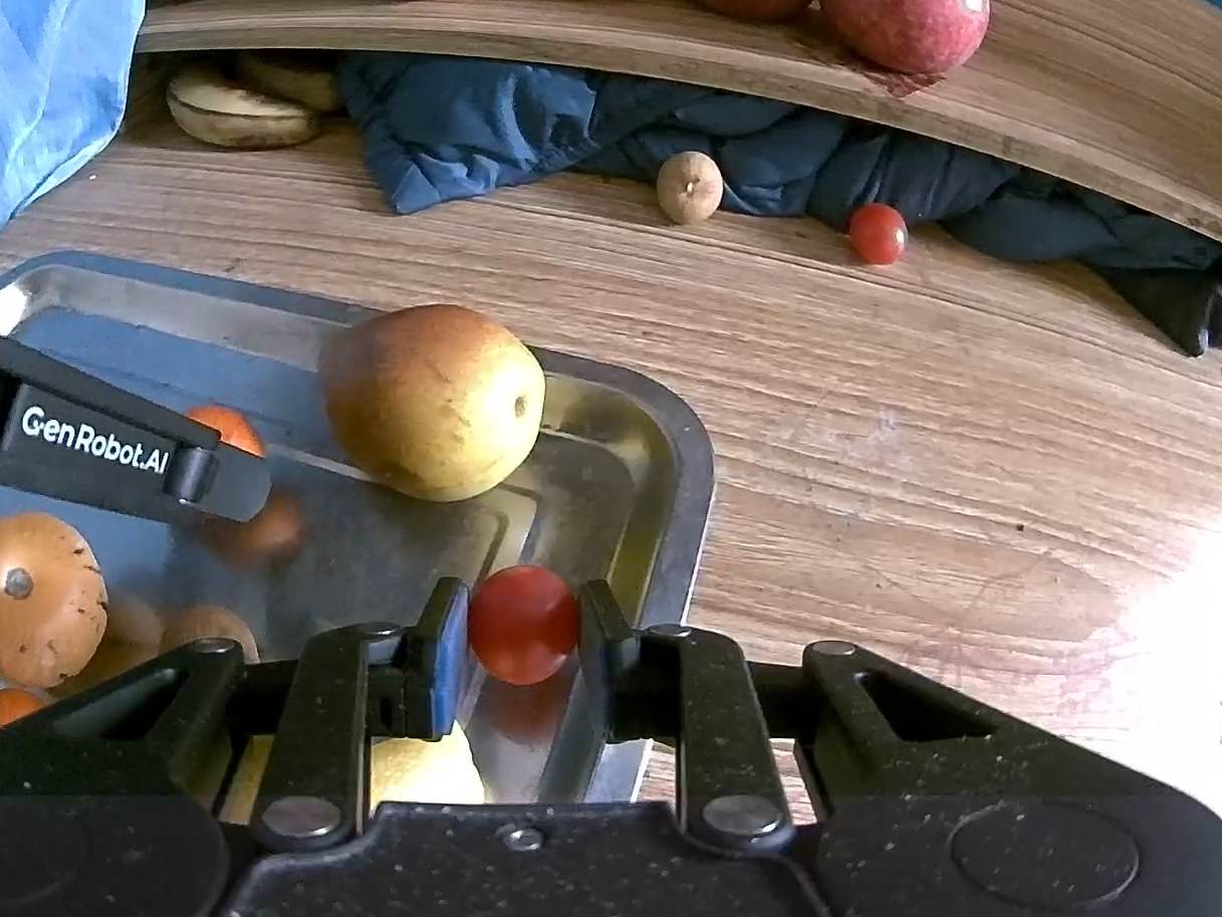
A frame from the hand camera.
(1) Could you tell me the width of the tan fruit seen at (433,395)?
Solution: 5.8cm
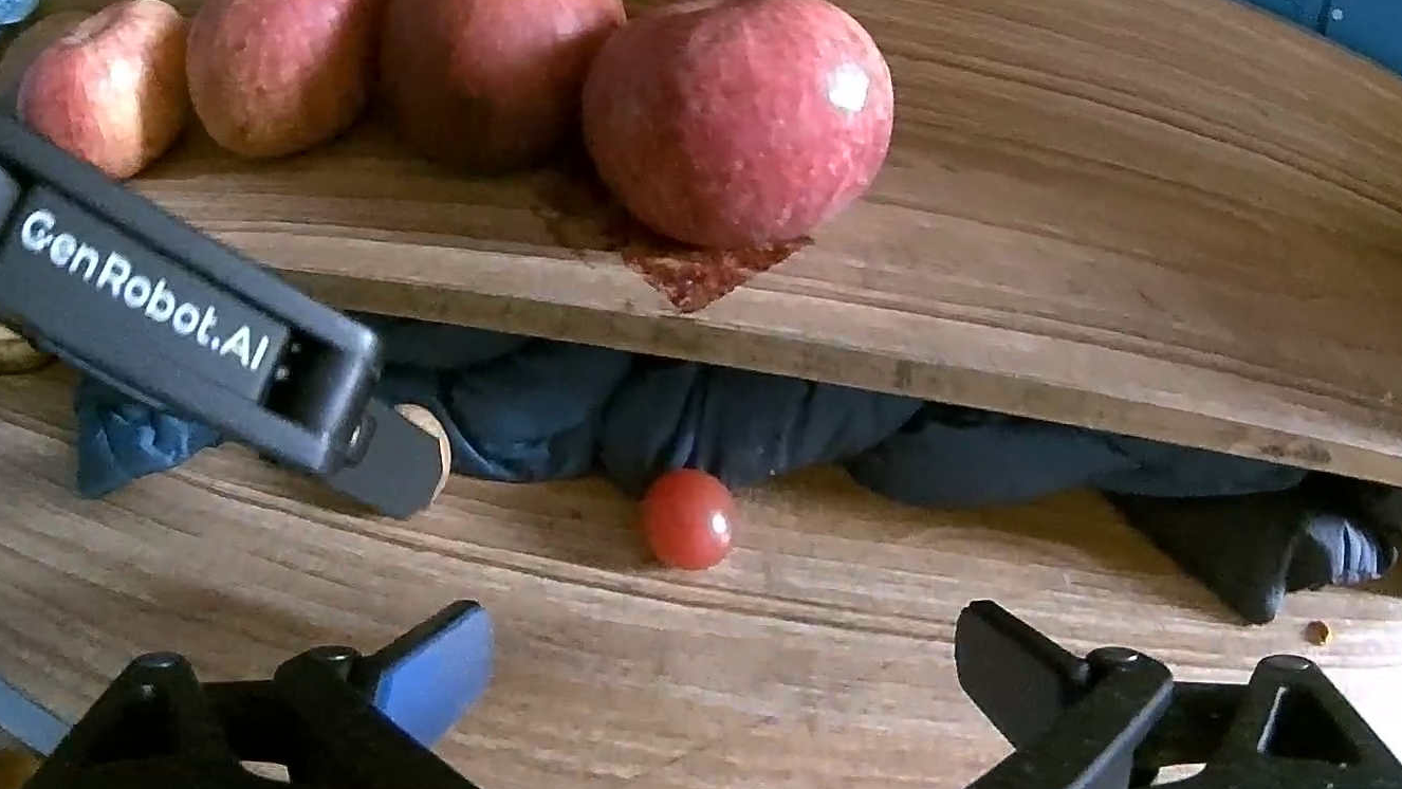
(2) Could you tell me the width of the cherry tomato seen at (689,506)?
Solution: 2.3cm
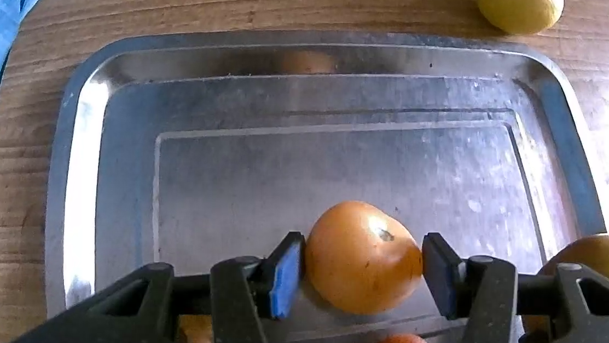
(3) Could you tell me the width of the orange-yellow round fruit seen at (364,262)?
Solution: 4.5cm
